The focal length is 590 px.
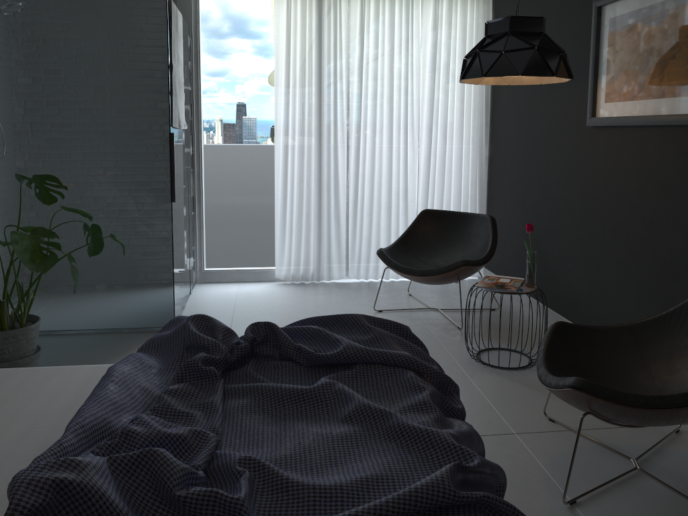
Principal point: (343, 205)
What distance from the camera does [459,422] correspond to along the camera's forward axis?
1.64 metres

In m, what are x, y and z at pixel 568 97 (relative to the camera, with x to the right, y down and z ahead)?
(1.43, -0.69, 3.80)

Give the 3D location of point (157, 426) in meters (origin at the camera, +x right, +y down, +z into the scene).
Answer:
(-0.44, 0.52, 1.40)

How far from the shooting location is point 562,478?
88.1 inches

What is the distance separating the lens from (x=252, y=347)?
6.43 feet

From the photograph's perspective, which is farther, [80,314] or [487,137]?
[487,137]

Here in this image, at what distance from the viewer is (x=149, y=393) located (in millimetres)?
1666

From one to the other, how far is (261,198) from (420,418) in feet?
12.1

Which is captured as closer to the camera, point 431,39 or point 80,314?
point 80,314

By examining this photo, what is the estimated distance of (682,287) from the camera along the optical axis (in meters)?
2.77

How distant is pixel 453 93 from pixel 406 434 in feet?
13.0

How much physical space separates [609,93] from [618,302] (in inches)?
45.8

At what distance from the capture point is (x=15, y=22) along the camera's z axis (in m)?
3.50

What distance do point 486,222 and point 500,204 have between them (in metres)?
0.61

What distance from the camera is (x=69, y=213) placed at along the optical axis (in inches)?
145

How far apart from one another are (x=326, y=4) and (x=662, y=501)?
13.3 feet

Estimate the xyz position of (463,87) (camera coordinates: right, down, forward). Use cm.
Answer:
(101, -99, 500)

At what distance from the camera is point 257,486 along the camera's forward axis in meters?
1.29

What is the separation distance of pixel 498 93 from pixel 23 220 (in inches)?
143

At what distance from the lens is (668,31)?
284 cm

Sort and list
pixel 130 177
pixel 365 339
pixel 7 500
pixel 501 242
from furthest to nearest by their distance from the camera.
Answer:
1. pixel 501 242
2. pixel 130 177
3. pixel 365 339
4. pixel 7 500

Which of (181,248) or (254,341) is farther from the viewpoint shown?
(181,248)

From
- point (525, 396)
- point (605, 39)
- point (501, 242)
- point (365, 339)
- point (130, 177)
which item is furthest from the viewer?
point (501, 242)
